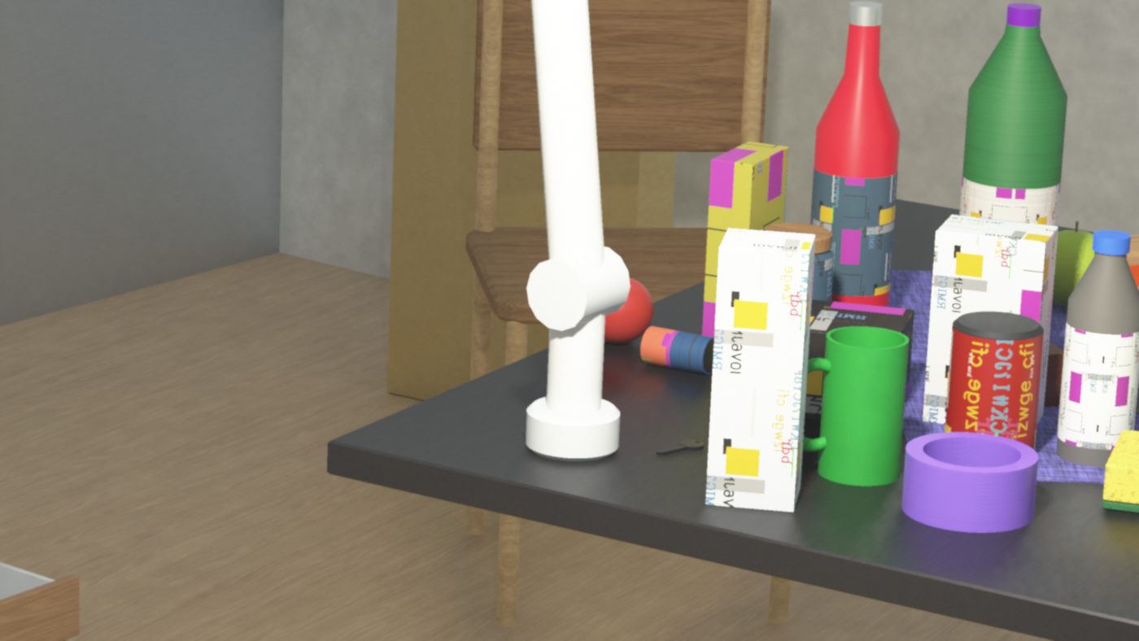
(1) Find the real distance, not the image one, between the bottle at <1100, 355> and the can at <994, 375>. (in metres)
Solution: 0.09 m.
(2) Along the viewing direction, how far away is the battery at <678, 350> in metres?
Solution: 3.04 m.
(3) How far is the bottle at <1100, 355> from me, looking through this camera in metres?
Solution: 2.81 m.
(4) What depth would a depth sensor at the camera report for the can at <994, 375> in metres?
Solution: 2.80 m.
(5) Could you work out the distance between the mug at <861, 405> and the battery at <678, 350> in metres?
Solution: 0.33 m.
